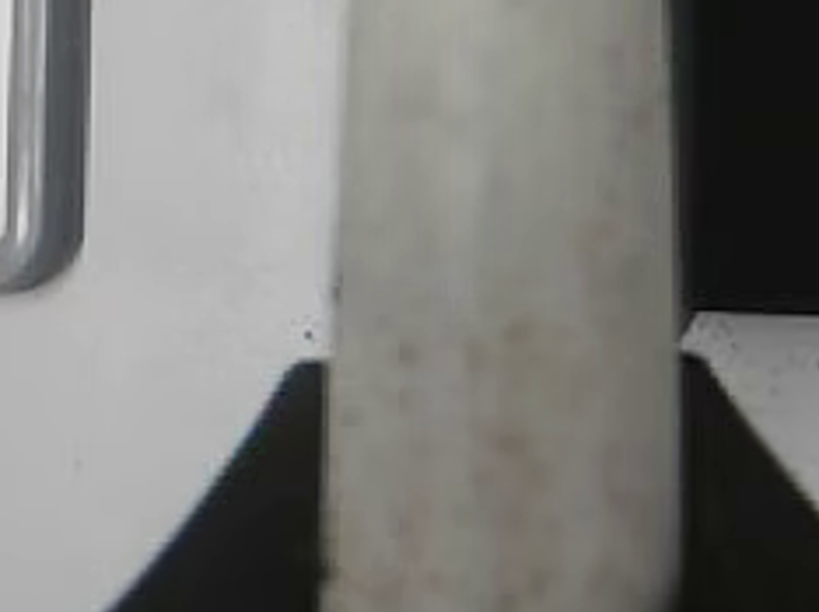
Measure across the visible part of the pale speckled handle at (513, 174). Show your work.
Actual size: about 1.7 cm
Edges: (344, 174), (670, 174)
Size in the image = 670 - 344 = 326 px
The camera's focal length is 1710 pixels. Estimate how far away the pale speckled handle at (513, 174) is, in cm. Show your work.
Depth = focal length * actual size / size in the image = 1710 * 1.7 / 326 = 8.9 cm
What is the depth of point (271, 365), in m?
0.305
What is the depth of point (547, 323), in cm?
8.3
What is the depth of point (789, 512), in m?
0.095
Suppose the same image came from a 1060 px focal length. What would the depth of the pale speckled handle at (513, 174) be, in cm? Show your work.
Depth = focal length * actual size / size in the image = 1060 * 1.7 / 326 = 5.5 cm
